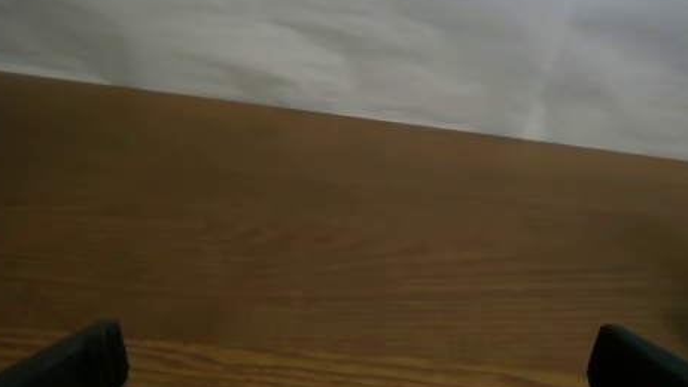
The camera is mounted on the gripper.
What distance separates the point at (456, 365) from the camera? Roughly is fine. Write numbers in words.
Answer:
three hundred eighteen millimetres
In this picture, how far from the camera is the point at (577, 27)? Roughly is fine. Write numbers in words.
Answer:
five hundred eighty millimetres
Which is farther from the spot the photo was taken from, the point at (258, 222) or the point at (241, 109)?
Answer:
the point at (241, 109)
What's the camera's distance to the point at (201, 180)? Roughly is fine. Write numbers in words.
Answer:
four hundred sixty-three millimetres
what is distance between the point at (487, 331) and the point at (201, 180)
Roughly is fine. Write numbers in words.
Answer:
two hundred eighty-seven millimetres
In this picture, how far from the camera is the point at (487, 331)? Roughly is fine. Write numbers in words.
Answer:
three hundred forty-six millimetres
